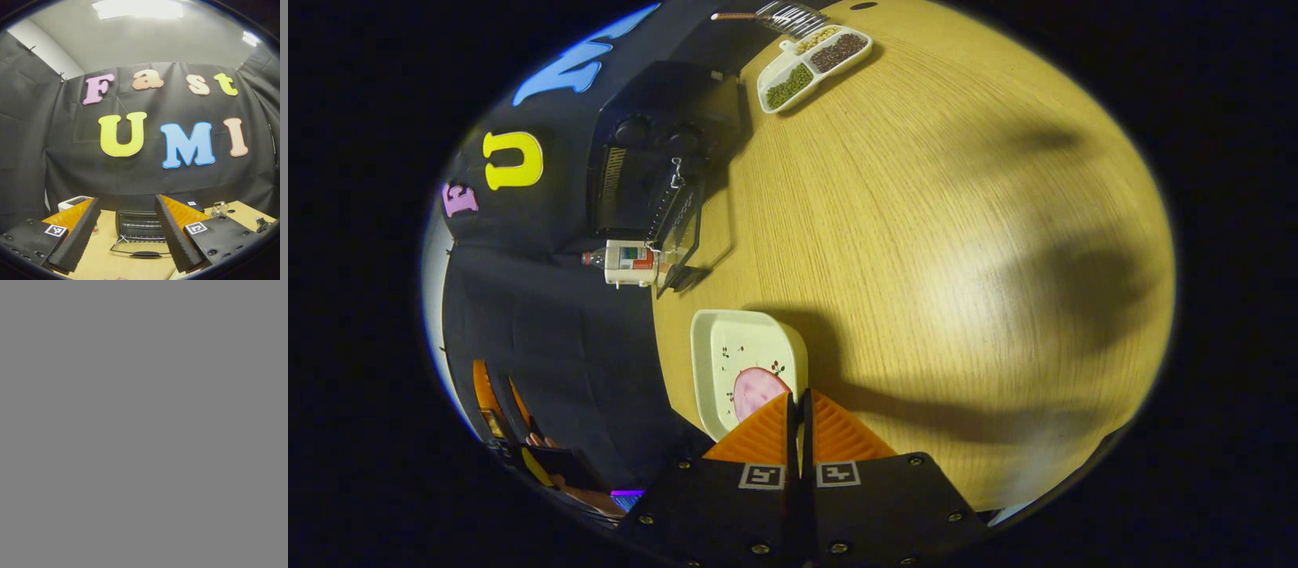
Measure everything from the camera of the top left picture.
Which one is deeper in the image, the spot at pixel (132,135) or the spot at pixel (130,214)? Answer in a sentence.
Answer: Out of the spot at pixel (130,214) and the spot at pixel (132,135), the one further from the camera is the spot at pixel (132,135).
Between the electric oven seen at (139,225) and the spot at pixel (155,163), how far is it? Answer in a sentence.
Answer: Measured point to point, the spot at pixel (155,163) and the electric oven seen at (139,225) are 17.5 inches apart.
Distance of the spot at pixel (161,190) relative to the spot at pixel (132,135)? Reply in plain English.
Answer: Straight-line distance, the spot at pixel (132,135) to the spot at pixel (161,190): 17.9 inches.
Need depth of the electric oven seen at (139,225) from the camera. Answer in a sentence.
Answer: The z-distance from the camera to the electric oven seen at (139,225) is 16.3 inches.
Can you tell how far the spot at pixel (155,163) is from the camera? Answer in a sentence.
Answer: The depth of the spot at pixel (155,163) is 30.5 inches.
the spot at pixel (64,135) or the spot at pixel (36,183) nearer to camera
Answer in a sentence.
Answer: Of the spot at pixel (64,135) and the spot at pixel (36,183), the shallower in depth is the spot at pixel (36,183).
What's the spatial distance between the spot at pixel (24,149) and the spot at pixel (36,183)? Answer in a sentence.
Answer: The spot at pixel (24,149) and the spot at pixel (36,183) are 11.9 inches apart.
What's the depth of the spot at pixel (161,190) in this frame? Answer in a sentence.
Answer: The estimated depth of the spot at pixel (161,190) from the camera is 28.5 inches.
